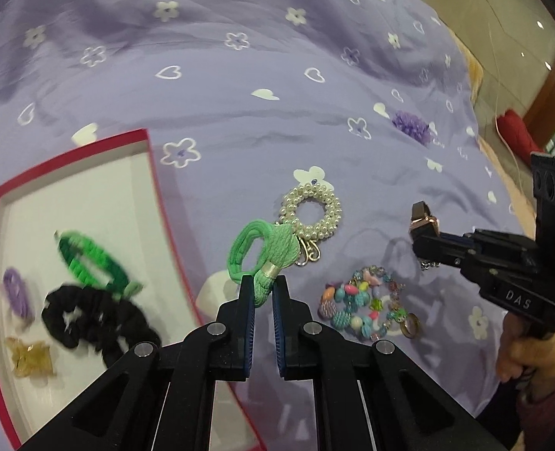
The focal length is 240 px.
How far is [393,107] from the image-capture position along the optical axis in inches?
16.11

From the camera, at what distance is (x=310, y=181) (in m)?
0.239

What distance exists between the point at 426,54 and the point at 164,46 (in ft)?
2.044

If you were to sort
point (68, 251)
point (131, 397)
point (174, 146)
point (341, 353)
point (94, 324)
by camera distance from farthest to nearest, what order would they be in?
1. point (174, 146)
2. point (68, 251)
3. point (94, 324)
4. point (341, 353)
5. point (131, 397)

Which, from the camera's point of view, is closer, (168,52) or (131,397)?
(131,397)

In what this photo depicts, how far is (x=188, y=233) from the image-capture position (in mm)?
181

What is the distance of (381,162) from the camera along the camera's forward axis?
28.8 cm

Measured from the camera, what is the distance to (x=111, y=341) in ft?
0.355

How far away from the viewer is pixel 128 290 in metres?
0.139

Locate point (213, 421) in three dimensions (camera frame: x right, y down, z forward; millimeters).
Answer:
(-39, 129, 111)

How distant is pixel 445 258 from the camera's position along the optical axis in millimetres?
145

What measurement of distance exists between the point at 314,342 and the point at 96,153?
250 mm

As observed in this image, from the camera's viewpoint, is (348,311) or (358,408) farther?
(348,311)

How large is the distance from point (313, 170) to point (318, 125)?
0.272 ft

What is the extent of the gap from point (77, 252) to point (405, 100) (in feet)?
2.159

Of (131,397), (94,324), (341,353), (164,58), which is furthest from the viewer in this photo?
(164,58)

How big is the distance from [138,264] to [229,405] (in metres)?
0.122

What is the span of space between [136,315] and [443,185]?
0.405 m

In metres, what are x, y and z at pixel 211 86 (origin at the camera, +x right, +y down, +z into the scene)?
(-0.086, -0.186, 0.270)

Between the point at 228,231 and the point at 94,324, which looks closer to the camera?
the point at 94,324

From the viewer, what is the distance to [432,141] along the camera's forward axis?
386mm

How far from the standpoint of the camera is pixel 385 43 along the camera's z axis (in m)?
0.381

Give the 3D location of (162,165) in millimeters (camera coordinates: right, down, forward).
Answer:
(-114, -60, 212)
